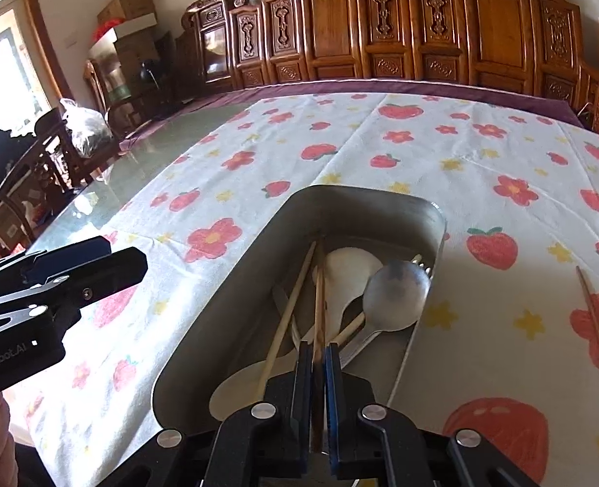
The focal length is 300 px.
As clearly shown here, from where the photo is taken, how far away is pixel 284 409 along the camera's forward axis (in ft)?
0.264

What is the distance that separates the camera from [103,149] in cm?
145.5

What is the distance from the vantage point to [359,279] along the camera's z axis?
0.694ft

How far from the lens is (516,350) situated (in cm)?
15.6

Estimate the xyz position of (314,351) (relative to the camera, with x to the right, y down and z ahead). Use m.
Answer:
(0.006, 0.044, 0.118)

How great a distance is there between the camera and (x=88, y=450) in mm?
164

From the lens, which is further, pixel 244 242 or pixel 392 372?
pixel 244 242

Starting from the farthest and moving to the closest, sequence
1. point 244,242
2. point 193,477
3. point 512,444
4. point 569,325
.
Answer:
1. point 244,242
2. point 569,325
3. point 512,444
4. point 193,477

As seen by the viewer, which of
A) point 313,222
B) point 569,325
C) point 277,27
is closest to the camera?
point 569,325

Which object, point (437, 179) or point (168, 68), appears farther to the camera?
point (168, 68)

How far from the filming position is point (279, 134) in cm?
50.0

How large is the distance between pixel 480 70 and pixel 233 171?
1.052 metres

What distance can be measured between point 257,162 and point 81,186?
1163mm

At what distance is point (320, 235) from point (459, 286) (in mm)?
128

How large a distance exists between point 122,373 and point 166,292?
92 mm

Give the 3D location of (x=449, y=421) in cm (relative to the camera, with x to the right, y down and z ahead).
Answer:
(8.8, 10.3, 13.9)

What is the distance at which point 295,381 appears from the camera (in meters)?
0.093

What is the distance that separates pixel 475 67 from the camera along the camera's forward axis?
867mm

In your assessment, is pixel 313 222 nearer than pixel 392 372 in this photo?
No

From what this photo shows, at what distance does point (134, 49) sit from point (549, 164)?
81.55 inches

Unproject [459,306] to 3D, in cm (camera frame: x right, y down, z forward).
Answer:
(11.6, 4.4, 19.4)

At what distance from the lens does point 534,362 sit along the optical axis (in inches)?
5.71

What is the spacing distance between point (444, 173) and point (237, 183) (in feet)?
0.863
